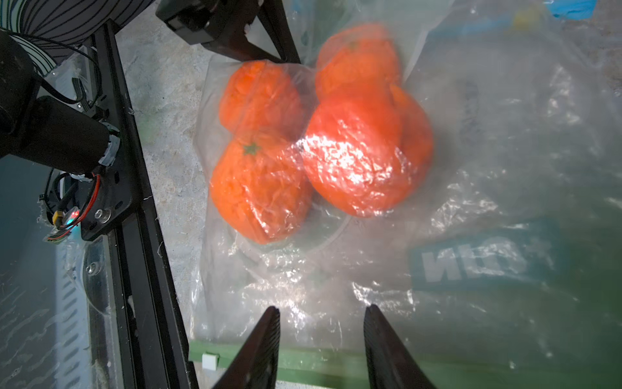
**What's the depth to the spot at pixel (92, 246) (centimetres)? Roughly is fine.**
22 cm.

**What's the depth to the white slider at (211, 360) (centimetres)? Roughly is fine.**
15 cm.

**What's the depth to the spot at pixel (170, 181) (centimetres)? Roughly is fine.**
23 cm.

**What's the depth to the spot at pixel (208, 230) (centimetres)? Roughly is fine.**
20 cm.

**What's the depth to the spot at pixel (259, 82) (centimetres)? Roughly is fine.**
16 cm.

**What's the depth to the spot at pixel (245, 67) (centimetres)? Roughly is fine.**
17 cm.

